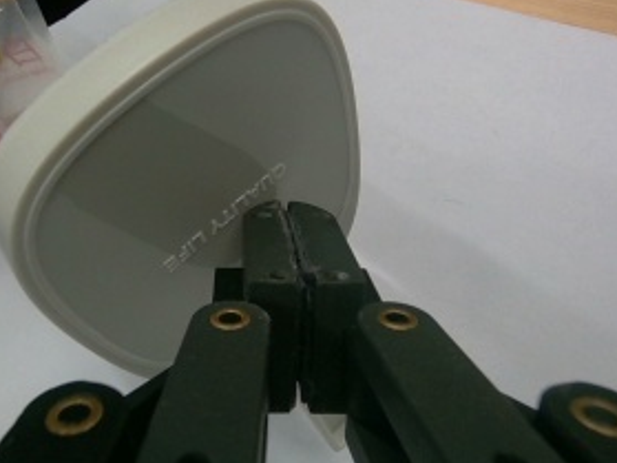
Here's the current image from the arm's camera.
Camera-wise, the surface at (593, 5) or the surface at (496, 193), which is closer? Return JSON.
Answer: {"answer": "surface at (496, 193)"}
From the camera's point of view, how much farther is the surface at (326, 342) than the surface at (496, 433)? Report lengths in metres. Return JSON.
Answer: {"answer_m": 0.028}
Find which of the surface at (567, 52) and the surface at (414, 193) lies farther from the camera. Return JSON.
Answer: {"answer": "surface at (567, 52)"}
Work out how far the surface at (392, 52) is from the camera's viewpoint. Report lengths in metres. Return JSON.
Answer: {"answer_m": 0.345}
